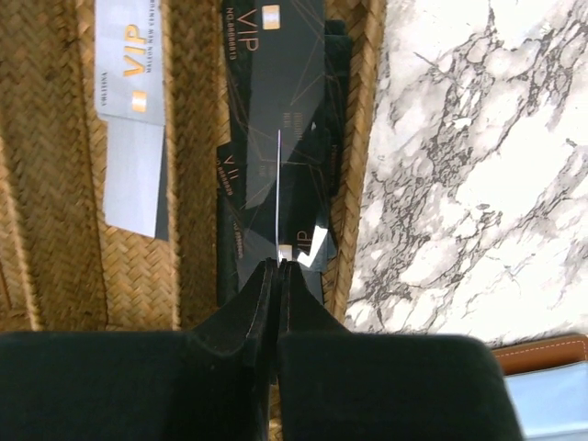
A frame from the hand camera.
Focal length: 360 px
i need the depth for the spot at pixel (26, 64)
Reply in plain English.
Relative to the camera, the spot at pixel (26, 64) sits at a depth of 6.8in.
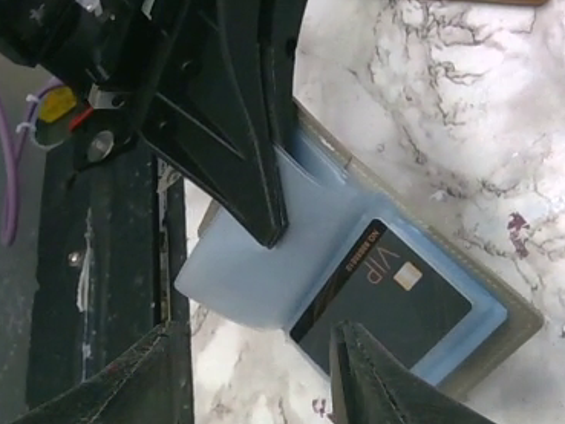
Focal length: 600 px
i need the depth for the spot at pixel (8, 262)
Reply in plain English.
Relative to the camera, the spot at pixel (8, 262) sits at a depth of 20.7in.
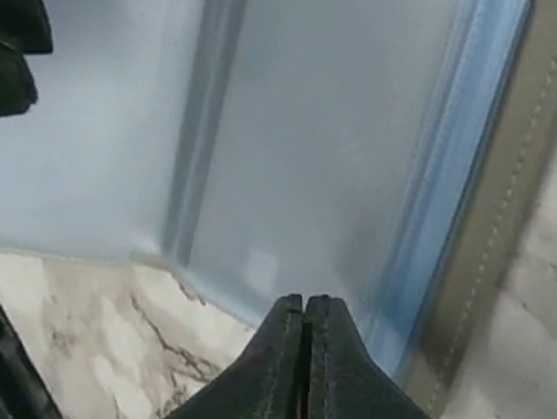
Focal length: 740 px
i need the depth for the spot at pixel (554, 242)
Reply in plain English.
Relative to the camera, the spot at pixel (554, 242) sits at a depth of 5.9in.
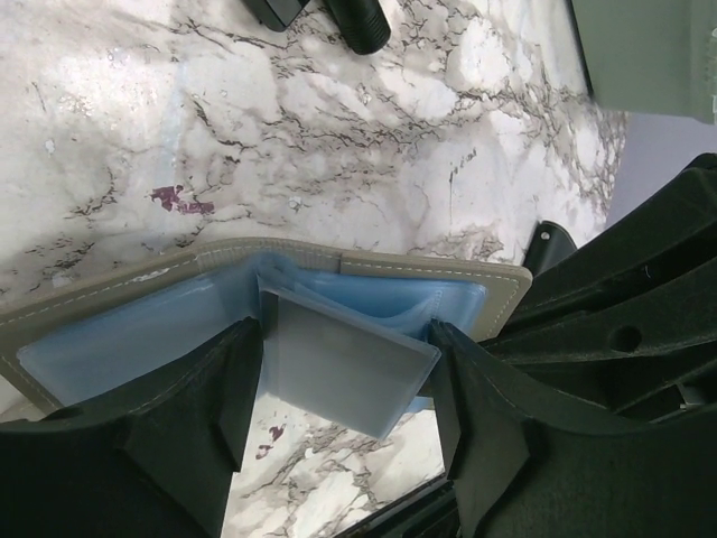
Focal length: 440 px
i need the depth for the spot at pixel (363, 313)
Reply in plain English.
Relative to the camera, the spot at pixel (363, 313) sits at a depth of 5.2in.
